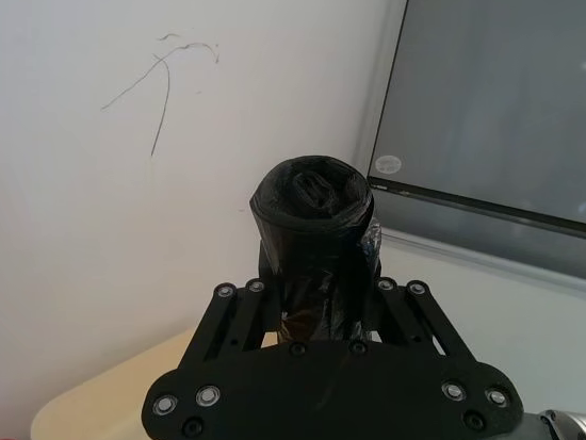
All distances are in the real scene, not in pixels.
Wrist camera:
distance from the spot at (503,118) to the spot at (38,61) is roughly 43.1 inches
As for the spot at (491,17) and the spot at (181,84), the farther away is the spot at (491,17).
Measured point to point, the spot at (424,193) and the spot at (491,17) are 19.4 inches apart.
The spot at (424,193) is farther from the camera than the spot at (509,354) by 10.1 inches.
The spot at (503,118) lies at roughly 43.5 inches from the camera.
